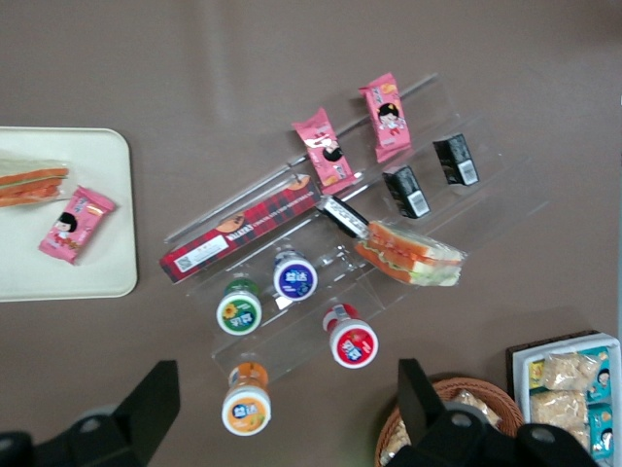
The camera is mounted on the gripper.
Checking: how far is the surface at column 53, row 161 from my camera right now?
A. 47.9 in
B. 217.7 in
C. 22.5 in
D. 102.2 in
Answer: C
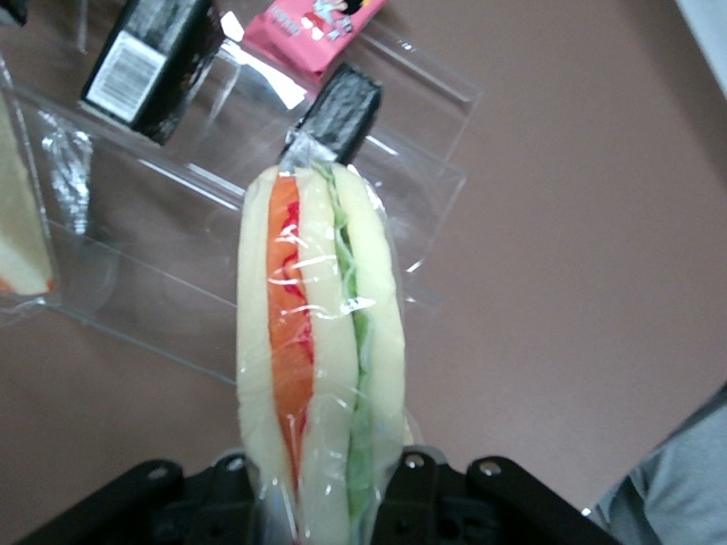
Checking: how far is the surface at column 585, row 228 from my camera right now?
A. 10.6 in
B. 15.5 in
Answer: B
